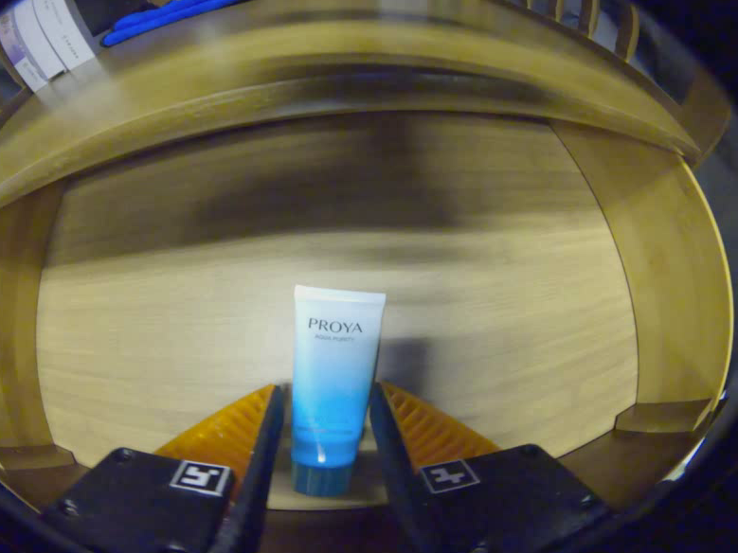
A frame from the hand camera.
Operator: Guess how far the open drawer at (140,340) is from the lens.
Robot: Looking through the camera, the open drawer at (140,340) is about 14.4 cm away.
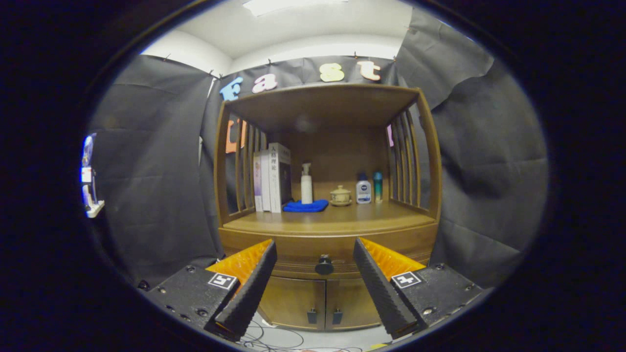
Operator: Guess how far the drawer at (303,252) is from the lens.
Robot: Looking through the camera, the drawer at (303,252) is about 30.7 cm away.
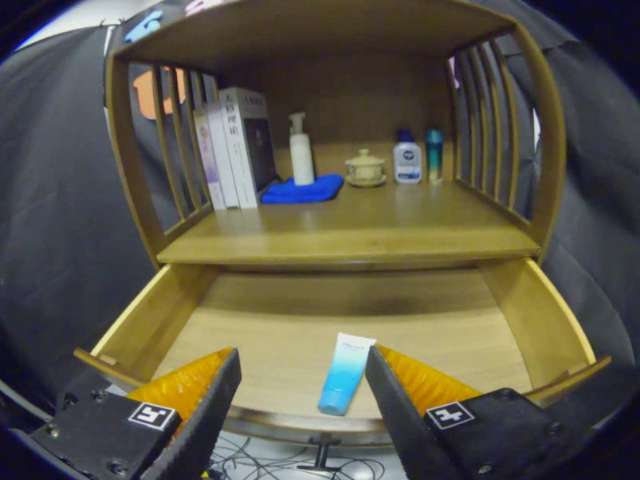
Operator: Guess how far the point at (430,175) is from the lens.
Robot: Looking through the camera, the point at (430,175) is about 52.3 cm away.
